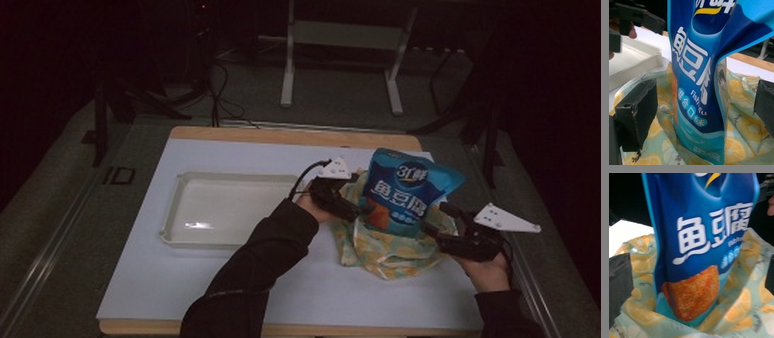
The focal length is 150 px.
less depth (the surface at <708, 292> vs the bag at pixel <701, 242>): bag at pixel <701, 242>
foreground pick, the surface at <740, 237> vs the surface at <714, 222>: surface at <714, 222>
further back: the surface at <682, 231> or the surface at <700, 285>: surface at <700, 285>
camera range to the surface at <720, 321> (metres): 0.174
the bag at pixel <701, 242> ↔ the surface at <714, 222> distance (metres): 0.024
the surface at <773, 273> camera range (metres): 0.090
